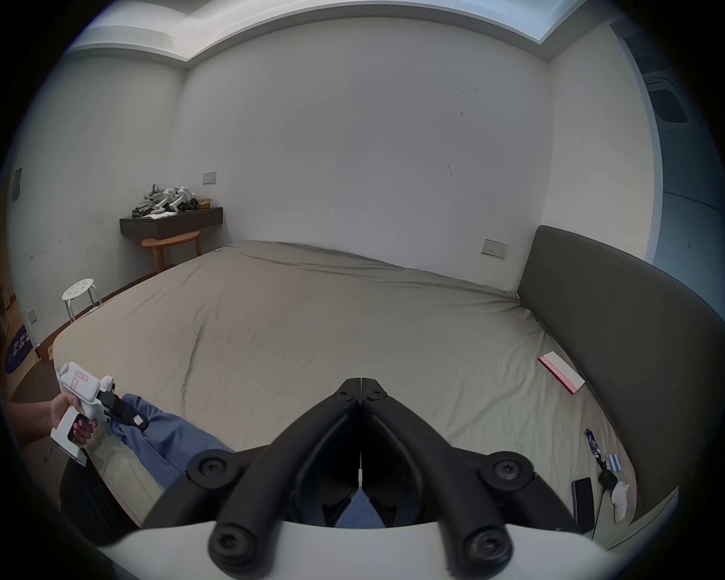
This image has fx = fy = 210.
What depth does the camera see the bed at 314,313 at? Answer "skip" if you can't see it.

~720 millimetres

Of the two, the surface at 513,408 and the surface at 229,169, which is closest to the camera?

the surface at 513,408

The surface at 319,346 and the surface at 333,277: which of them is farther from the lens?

the surface at 333,277

